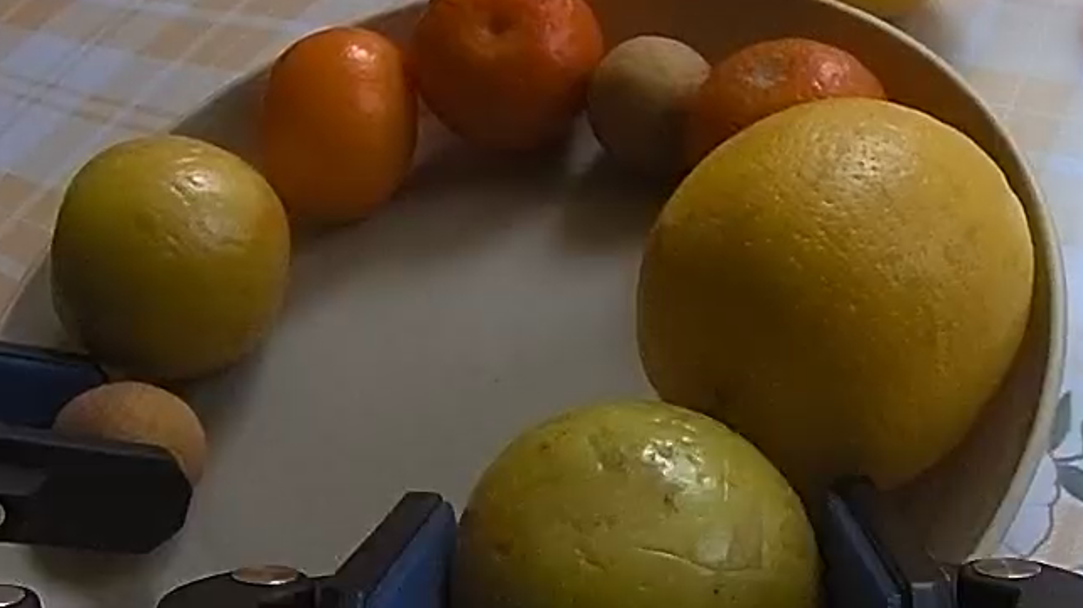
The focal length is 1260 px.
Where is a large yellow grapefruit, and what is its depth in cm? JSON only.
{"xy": [844, 285], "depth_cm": 16.1}
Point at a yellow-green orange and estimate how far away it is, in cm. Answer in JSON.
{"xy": [634, 580], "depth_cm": 12.1}
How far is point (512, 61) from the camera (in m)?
0.249
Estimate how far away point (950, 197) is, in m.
0.171
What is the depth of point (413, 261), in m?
0.252
